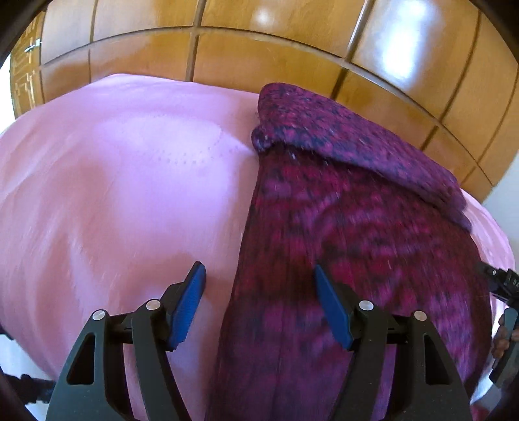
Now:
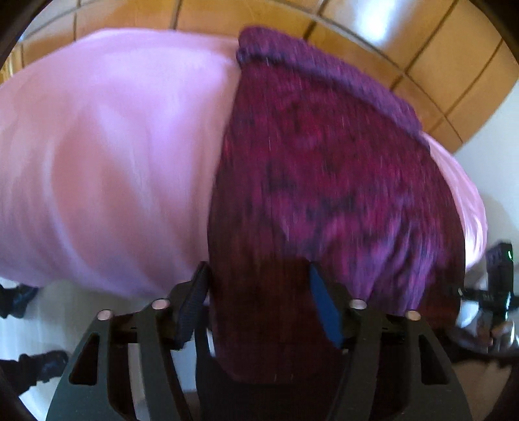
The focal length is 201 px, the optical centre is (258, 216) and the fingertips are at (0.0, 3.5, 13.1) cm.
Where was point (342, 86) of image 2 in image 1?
[387, 177]
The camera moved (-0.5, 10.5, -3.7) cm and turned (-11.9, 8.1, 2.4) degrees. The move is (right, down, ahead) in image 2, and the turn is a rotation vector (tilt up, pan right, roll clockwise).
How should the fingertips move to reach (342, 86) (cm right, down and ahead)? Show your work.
Same point in image 1: (387, 177)
Lens distortion: too large to triangulate
Depth ≈ 21.1 cm
Right of the camera ≈ 11.2 cm
Down from the camera ≈ -17.5 cm
Offset = (right, down, depth) - fingertips = (11.2, -17.5, 21.1) - (0.0, 3.5, 13.1) = (11.2, -21.0, 8.0) cm
Between the fingers? no
